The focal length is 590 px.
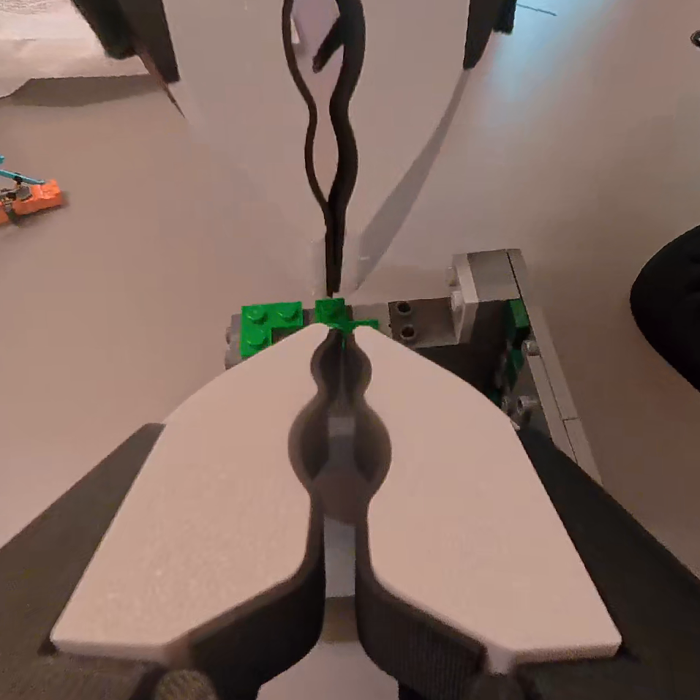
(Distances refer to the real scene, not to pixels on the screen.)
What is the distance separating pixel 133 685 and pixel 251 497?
0.028 metres

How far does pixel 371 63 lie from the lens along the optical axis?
0.119 metres

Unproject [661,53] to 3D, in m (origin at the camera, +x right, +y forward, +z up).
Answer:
(0.224, 0.434, 0.212)

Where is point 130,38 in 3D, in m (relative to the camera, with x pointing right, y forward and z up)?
(-0.045, 0.122, 0.063)

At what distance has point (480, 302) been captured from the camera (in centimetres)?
13.8

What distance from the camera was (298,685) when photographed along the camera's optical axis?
0.203 meters

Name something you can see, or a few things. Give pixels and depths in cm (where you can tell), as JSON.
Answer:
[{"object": "table", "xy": [26, 394], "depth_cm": 27.7}, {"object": "grey lego build", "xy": [489, 326], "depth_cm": 14.3}, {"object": "green plate", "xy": [271, 328]}]

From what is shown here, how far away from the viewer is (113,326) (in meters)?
0.301

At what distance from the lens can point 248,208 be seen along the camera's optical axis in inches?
13.81

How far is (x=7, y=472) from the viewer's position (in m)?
0.255

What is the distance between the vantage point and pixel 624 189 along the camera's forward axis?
13.81 inches

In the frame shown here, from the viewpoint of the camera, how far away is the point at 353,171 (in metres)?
0.128
